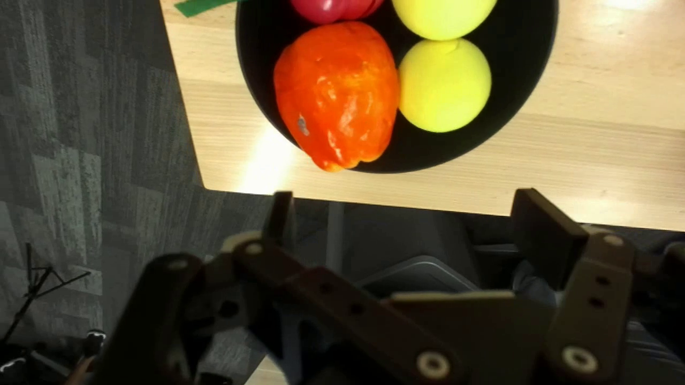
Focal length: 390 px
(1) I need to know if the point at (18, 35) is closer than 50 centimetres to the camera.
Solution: nope
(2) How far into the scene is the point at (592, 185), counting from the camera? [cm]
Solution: I'd say 32.3 centimetres.
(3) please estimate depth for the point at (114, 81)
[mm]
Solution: Approximately 1148 millimetres.
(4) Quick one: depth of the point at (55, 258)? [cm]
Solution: I'd estimate 178.0 centimetres.
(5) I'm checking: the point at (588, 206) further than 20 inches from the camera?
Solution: nope
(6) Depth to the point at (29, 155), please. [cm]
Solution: 138.0 centimetres.
